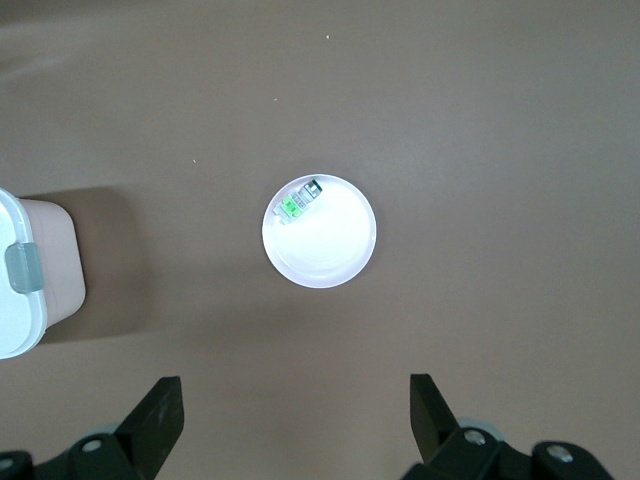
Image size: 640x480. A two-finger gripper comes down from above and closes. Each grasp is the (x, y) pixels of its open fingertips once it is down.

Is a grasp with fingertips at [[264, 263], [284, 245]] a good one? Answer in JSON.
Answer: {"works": true}

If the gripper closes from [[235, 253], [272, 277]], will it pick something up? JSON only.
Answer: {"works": false, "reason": "misses"}

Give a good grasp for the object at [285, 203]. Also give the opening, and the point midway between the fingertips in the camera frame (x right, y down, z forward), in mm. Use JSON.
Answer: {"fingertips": [[265, 200], [303, 222]], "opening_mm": 73, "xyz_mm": [-62, -50, 635]}

